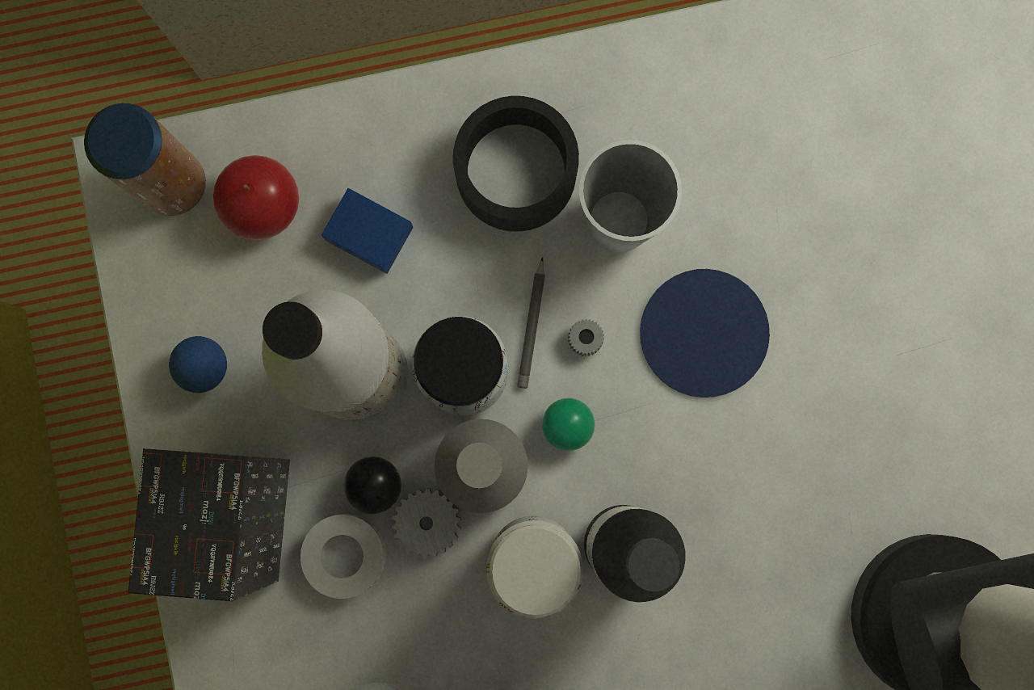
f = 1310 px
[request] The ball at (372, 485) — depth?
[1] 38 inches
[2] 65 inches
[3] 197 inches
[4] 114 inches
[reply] 1
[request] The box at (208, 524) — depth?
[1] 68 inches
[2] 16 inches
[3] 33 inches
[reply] 3
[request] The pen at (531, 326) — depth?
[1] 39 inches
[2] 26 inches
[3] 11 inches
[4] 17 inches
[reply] 1
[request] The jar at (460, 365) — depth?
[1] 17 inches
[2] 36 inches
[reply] 2
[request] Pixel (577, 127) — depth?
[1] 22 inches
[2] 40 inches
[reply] 2
